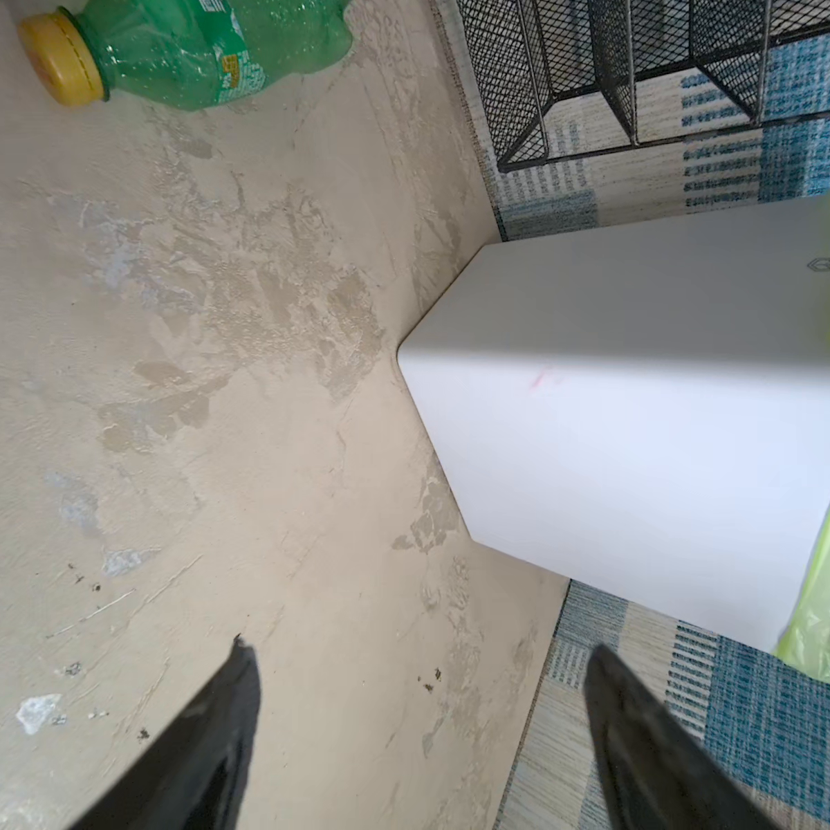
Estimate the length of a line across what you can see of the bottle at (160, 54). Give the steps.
Actual span ≈ 15.0 cm
Edges: (28, 54), (344, 54)
Apparent span = 344 − 28 = 316 px
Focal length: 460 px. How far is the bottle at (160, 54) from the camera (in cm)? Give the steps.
Distance from the camera = focal length × actual span ÷ apparent span = 460 × 15.0 ÷ 316 = 21.8 cm
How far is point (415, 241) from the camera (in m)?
0.419
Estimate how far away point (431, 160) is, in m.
0.428
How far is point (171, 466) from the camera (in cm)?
26.4
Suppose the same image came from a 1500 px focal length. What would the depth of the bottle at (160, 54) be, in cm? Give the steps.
Distance from the camera = focal length × actual span ÷ apparent span = 1500 × 15.0 ÷ 316 = 71.2 cm
